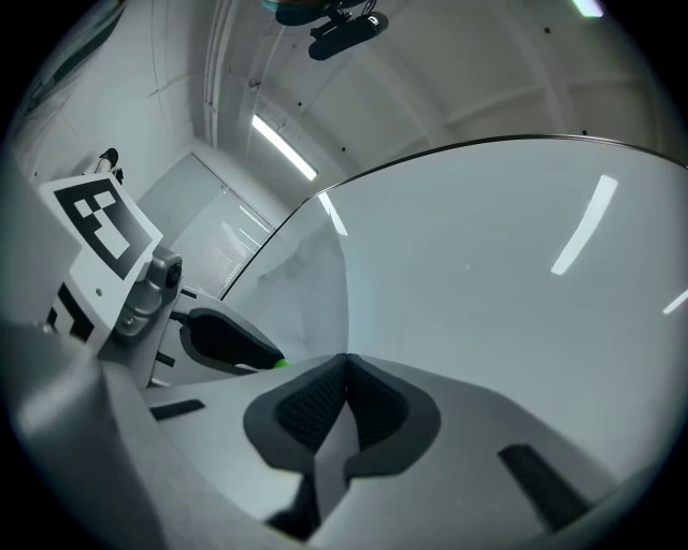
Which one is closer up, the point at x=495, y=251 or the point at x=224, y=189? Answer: the point at x=495, y=251
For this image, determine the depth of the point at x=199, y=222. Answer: 7.1 ft
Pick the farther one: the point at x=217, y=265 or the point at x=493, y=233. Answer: the point at x=217, y=265
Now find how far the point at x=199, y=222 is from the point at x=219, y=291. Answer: 4.1 ft
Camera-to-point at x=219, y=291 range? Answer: 8.0 ft
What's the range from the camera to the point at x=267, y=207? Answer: 9.5 ft
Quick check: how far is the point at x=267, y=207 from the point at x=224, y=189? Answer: 2.9 ft
